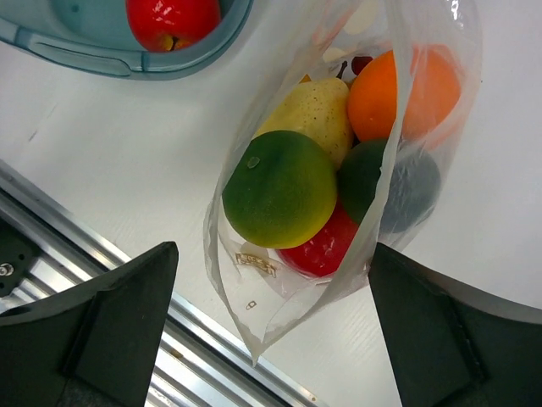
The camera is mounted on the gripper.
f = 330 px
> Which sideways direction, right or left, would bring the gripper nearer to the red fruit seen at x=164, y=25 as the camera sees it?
left
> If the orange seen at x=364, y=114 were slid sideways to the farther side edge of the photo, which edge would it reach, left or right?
left
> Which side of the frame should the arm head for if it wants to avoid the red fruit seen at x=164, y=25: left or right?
right
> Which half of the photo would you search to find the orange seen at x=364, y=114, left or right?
right
